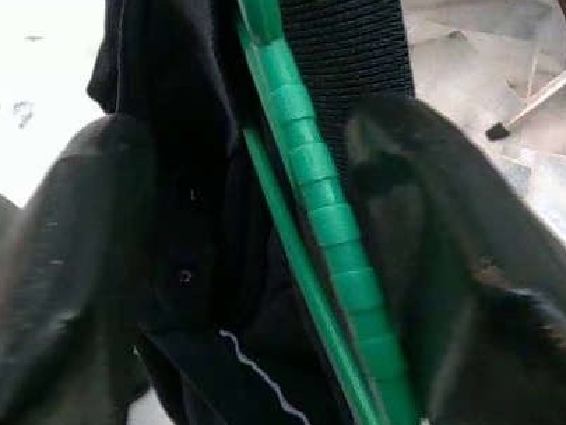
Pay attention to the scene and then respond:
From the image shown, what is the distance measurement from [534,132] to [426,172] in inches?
41.74

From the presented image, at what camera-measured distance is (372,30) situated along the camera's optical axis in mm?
100

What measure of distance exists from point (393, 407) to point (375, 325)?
10 millimetres

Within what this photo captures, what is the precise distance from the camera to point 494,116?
1045 millimetres

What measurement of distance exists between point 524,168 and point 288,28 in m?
0.987

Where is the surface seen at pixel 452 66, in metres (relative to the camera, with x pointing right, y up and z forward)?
(0.329, 0.287, 1.108)

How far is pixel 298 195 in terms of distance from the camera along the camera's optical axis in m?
0.088

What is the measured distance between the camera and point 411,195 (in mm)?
73

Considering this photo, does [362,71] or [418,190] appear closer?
[418,190]

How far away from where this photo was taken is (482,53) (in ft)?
3.711

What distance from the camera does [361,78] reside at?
0.102m

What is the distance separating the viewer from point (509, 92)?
1.077 meters

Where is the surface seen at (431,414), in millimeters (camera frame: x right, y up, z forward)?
(18, -25, 74)

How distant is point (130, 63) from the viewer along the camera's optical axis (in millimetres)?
159

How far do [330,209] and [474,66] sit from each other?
1129 mm

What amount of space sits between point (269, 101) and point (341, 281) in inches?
1.18

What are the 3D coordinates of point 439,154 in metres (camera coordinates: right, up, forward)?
(0.020, 0.007, 0.073)

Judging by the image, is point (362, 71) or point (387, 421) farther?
point (362, 71)

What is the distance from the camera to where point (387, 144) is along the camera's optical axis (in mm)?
79

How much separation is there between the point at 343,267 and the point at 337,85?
0.036 meters
